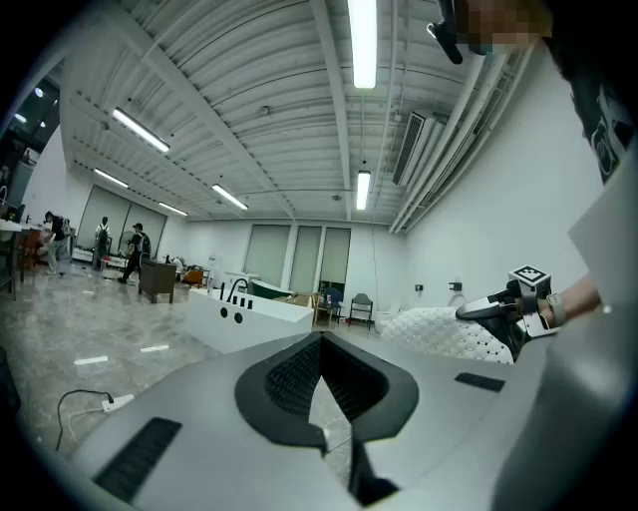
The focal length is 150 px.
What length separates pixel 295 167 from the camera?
8.650 feet

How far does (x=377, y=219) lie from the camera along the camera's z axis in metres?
4.07

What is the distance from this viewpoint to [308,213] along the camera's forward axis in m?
4.56

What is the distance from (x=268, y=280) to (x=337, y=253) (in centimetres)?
237.4

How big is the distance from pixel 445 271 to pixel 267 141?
3.55m

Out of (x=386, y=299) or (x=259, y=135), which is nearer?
(x=259, y=135)

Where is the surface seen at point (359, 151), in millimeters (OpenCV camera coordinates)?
(629, -1668, 2046)

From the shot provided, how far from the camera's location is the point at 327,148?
2098mm

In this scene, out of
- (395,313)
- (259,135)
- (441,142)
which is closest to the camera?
(441,142)

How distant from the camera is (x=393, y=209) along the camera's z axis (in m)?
3.58

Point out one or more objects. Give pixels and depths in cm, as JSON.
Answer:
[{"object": "bathtub", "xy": [249, 320], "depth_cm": 132.1}]

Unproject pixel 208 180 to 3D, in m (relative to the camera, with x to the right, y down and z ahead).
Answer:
(-2.798, -1.954, 3.076)

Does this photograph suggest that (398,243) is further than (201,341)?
Yes

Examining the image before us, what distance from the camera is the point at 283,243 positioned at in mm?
4839

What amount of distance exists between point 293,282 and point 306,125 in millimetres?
3984

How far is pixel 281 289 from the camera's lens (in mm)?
4206

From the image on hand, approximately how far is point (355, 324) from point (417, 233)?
2750mm

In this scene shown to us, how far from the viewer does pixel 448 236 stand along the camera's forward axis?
1.99 metres
